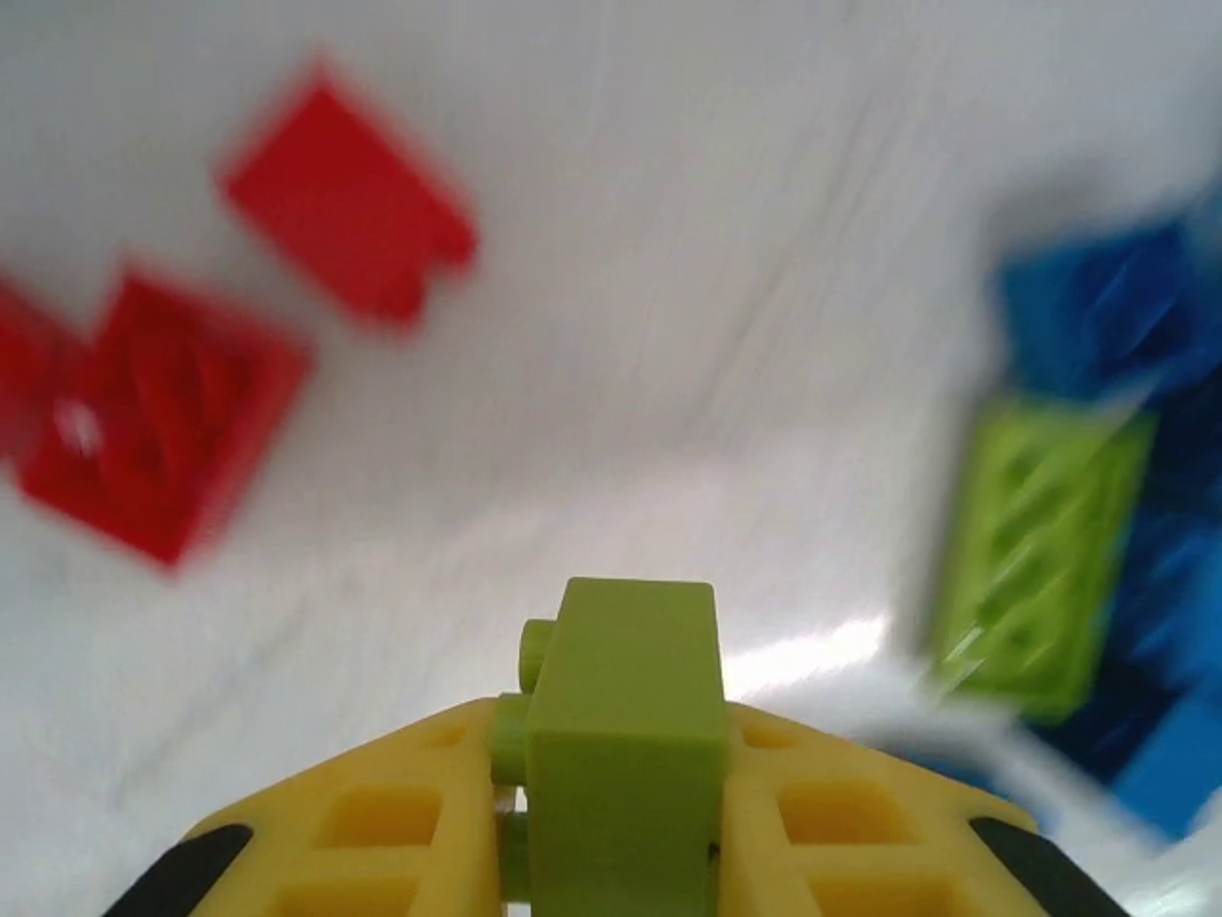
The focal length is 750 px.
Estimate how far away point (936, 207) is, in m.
0.160
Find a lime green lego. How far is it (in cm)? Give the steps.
Position in the image: (621, 719)
Edges: (489, 746), (726, 746)
Apparent span = 726 - 489 = 237 px
Actual span ≈ 2.4 cm
Distance from the camera = focal length * actual span / apparent span = 750 * 2.4 / 237 = 7.6 cm
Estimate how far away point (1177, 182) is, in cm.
16.3
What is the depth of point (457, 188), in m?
0.154
